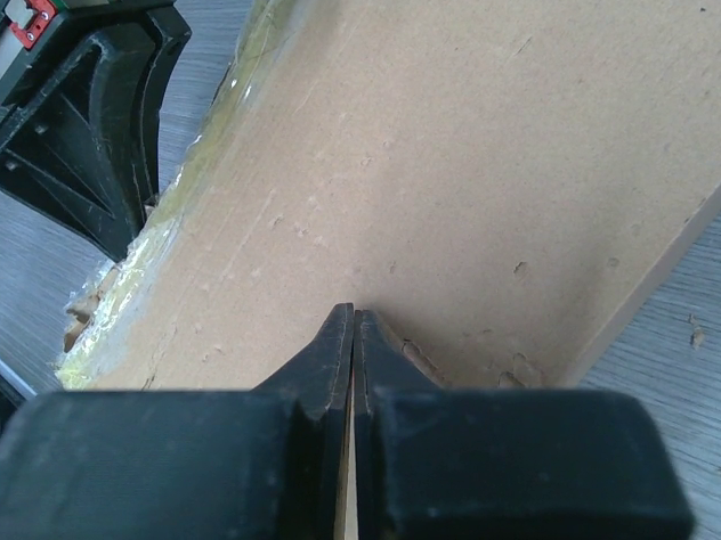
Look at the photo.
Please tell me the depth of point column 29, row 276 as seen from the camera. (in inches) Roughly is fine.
15 inches
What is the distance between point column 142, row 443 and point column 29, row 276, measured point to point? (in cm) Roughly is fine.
44 centimetres
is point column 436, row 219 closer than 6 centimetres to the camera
no
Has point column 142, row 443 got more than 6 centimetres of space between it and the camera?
no
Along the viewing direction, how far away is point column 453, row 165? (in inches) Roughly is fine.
6 inches
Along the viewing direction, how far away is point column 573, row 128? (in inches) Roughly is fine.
5 inches
